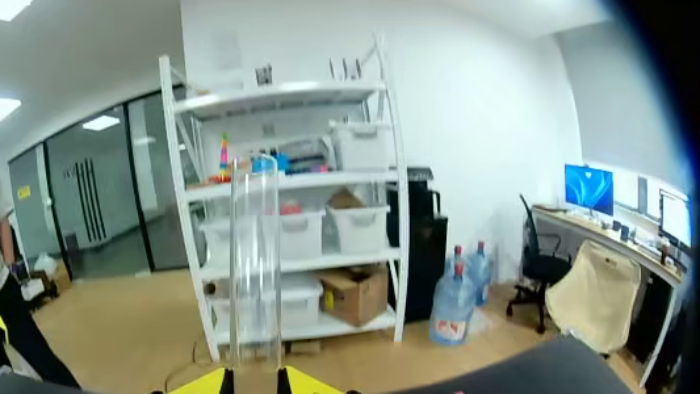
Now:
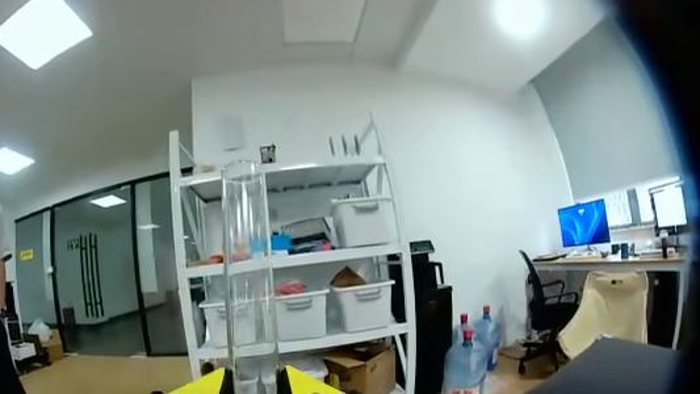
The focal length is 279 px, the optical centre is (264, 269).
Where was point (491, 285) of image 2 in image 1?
[489, 219]
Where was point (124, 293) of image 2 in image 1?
[124, 212]
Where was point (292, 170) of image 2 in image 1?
[289, 92]
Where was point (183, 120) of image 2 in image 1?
[173, 40]
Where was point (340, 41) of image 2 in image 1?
out of view
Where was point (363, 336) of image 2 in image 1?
[357, 259]
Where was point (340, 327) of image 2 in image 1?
[336, 248]
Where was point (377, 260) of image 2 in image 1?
[375, 183]
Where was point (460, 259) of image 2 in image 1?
[459, 189]
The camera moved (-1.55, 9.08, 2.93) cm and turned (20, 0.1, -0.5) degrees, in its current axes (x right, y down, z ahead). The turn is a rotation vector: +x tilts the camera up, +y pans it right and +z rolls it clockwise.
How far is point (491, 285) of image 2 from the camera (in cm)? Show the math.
Same point in image 1: (489, 219)
Lens distortion: too large to triangulate
Depth by eye ≈ 168.7 cm
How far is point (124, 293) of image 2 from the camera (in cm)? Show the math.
Same point in image 1: (124, 212)
Lens distortion: too large to triangulate
Depth by eye ≈ 327.2 cm
